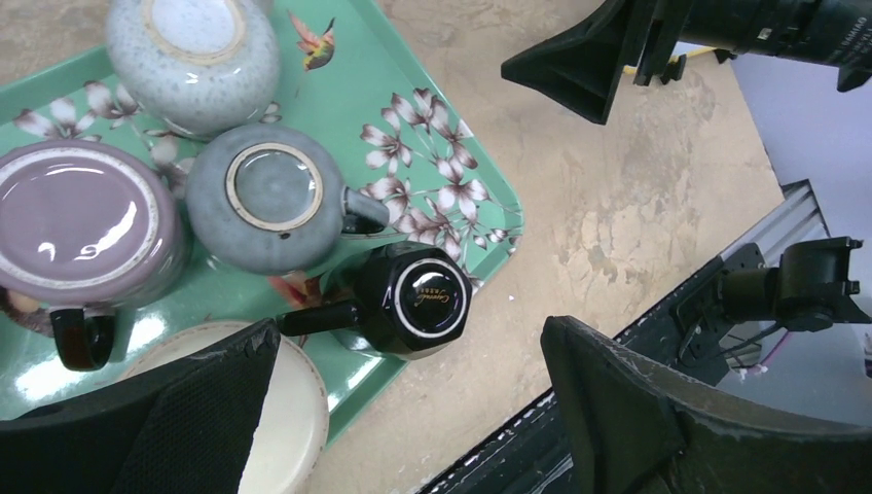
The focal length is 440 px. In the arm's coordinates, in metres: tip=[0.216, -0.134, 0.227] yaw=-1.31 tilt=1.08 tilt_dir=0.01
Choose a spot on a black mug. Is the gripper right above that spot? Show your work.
Black mug: at (395, 314)
Spot straight below the gripper: (331, 330)
Error right in the image ≈ 0.027 m
Error up in the image ≈ 0.009 m
Image right, in the arm's axes = (cos(yaw), sin(yaw)) = (cos(-1.31), sin(-1.31)) = (0.258, -0.966)
Image up, in the arm's axes = (-sin(yaw), cos(yaw)) = (0.966, 0.258)
Move = error right × image right + error up × image up = 0.027 × (0.258, -0.966) + 0.009 × (0.966, 0.258) = (0.016, -0.024) m
Goal = tip + move = (0.216, -0.134) + (0.016, -0.024) = (0.232, -0.158) m
Length of the move = √(0.016² + (-0.024)²) = 0.029 m
Lined up (within 0.02 m)? 0.029 ≥ 0.02, so no
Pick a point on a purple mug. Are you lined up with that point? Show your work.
Purple mug: at (95, 244)
Spot straight below the gripper: (331, 330)
Error right in the image ≈ -0.122 m
Error up in the image ≈ 0.040 m
Image right, in the arm's axes = (cos(yaw), sin(yaw)) = (cos(-1.31), sin(-1.31)) = (0.258, -0.966)
Image up, in the arm's axes = (-sin(yaw), cos(yaw)) = (0.966, 0.258)
Move = error right × image right + error up × image up = -0.122 × (0.258, -0.966) + 0.040 × (0.966, 0.258) = (0.007, 0.128) m
Goal = tip + move = (0.216, -0.134) + (0.007, 0.128) = (0.223, -0.006) m
Length of the move = √(0.007² + 0.128²) = 0.128 m
Lined up (within 0.02 m)? 0.128 ≥ 0.02, so no
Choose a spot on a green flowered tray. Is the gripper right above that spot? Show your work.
Green flowered tray: at (370, 107)
Spot straight below the gripper: (331, 330)
Error right in the image ≈ 0.037 m
Error up in the image ≈ 0.193 m
Image right, in the arm's axes = (cos(yaw), sin(yaw)) = (cos(-1.31), sin(-1.31)) = (0.258, -0.966)
Image up, in the arm's axes = (-sin(yaw), cos(yaw)) = (0.966, 0.258)
Move = error right × image right + error up × image up = 0.037 × (0.258, -0.966) + 0.193 × (0.966, 0.258) = (0.196, 0.014) m
Goal = tip + move = (0.216, -0.134) + (0.196, 0.014) = (0.412, -0.120) m
Length of the move = √(0.196² + 0.014²) = 0.196 m
Lined up (within 0.02 m)? 0.196 ≥ 0.02, so no
